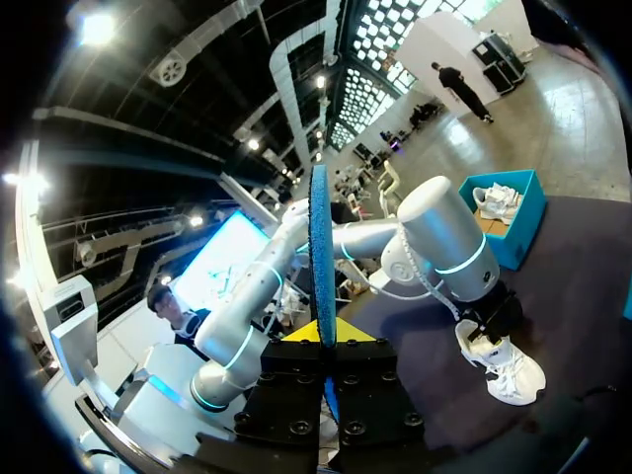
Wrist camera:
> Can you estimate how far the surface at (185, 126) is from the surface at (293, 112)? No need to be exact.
12 feet
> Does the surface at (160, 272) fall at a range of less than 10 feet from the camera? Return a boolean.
false
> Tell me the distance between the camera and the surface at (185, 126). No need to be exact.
12 feet
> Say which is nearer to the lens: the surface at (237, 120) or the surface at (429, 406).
the surface at (429, 406)
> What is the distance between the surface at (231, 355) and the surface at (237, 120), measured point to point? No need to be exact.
22 feet
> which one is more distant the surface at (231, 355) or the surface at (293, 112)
the surface at (293, 112)
